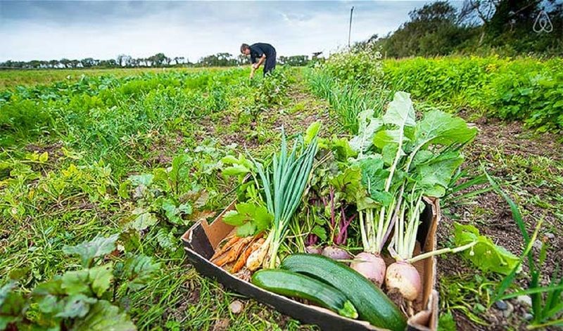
the turnip root at pixel 404,280 width estimate ... 7 cm.
range the green leaf at pixel 484,251 to the green zucchini at pixel 305,290 ... 34 cm.
spatial distance the turnip root at pixel 404,280 to the green onion stalk at pixel 284,189 ... 31 cm.
